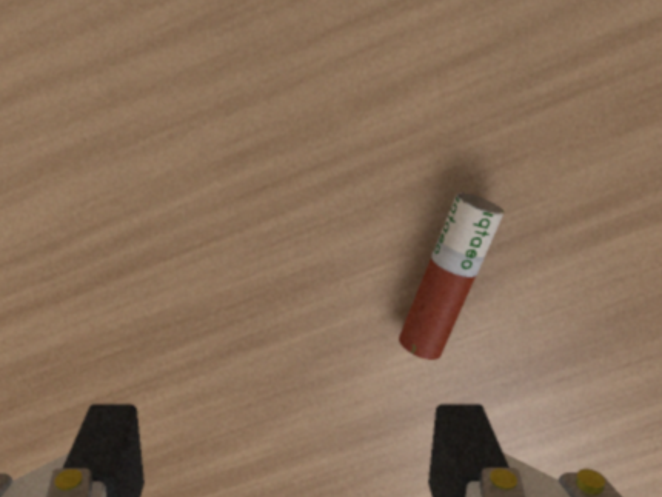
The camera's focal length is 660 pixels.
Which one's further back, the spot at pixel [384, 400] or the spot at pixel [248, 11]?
spot at pixel [384, 400]
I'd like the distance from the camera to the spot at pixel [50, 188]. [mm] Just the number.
247
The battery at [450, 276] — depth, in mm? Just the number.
252
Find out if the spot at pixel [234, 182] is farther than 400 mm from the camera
no
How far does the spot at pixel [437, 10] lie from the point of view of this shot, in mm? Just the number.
229
